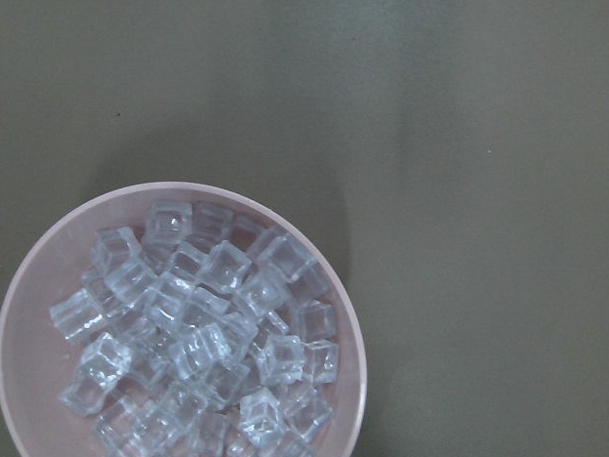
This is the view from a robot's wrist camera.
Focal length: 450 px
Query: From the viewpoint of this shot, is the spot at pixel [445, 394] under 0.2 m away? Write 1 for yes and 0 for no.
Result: 0
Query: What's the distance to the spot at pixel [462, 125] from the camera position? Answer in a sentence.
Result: The spot at pixel [462, 125] sits about 0.311 m away.
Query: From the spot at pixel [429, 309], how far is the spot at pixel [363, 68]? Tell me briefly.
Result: 0.176 m
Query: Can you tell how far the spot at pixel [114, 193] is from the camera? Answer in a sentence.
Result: That's 0.236 m.
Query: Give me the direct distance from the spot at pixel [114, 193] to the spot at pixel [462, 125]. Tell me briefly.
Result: Close to 0.227 m.
